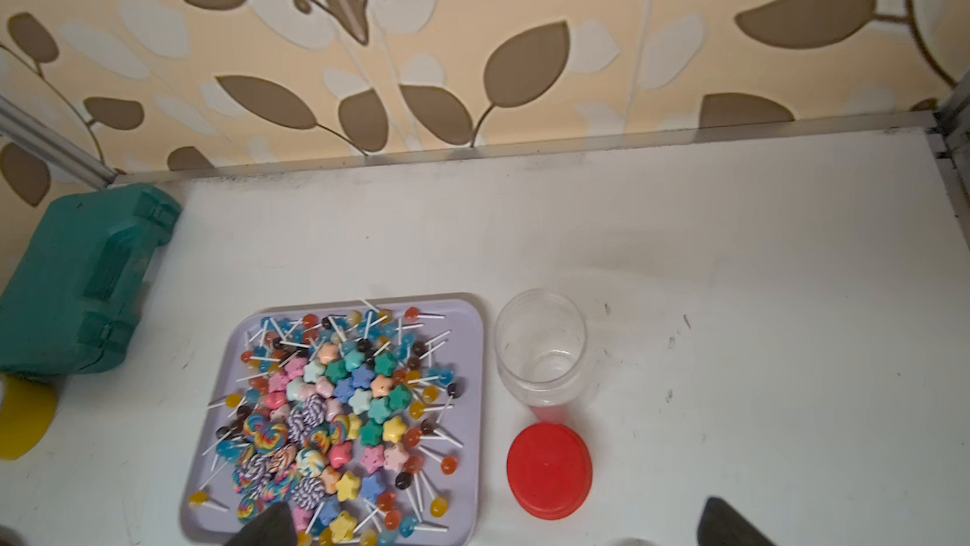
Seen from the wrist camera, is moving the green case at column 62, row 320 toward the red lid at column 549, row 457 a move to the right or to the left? Right
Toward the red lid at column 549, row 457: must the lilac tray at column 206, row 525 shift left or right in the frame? Right
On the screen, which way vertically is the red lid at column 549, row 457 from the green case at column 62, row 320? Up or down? Down
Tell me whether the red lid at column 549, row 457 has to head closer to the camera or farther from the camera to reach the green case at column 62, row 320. Farther
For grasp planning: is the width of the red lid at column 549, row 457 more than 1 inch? Yes
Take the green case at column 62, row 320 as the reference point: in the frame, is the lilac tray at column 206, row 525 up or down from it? Down
